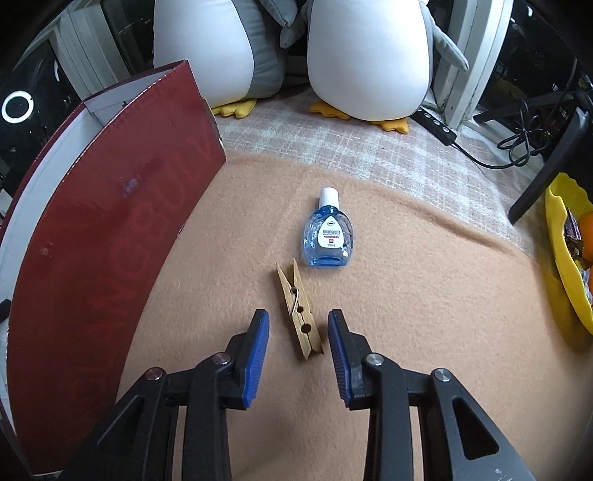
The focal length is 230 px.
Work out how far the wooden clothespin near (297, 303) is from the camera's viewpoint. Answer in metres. Around 0.128m
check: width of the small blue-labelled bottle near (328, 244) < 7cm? Yes
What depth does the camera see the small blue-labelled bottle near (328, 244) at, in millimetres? Around 132mm
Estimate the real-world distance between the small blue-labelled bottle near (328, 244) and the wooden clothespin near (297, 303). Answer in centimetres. Around 3.8cm
